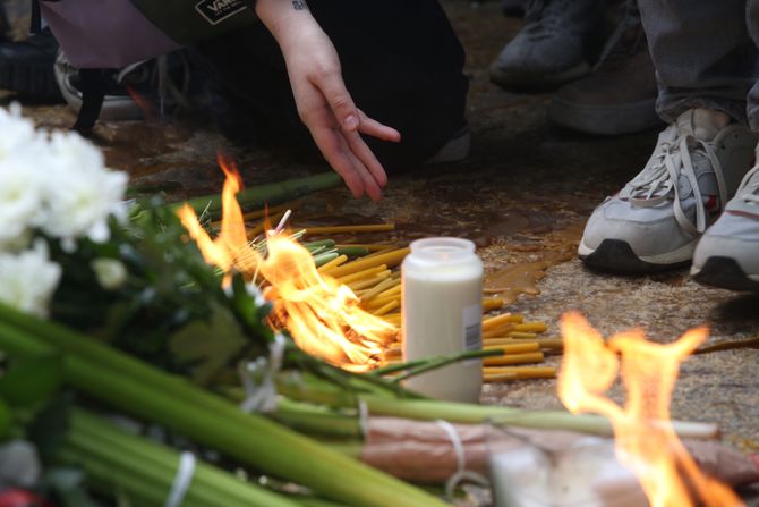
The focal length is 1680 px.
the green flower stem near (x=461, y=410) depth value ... 1.29 m.
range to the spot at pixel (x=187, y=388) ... 1.17 m.
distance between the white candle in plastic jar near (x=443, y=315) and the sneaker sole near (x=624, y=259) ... 0.39 m.
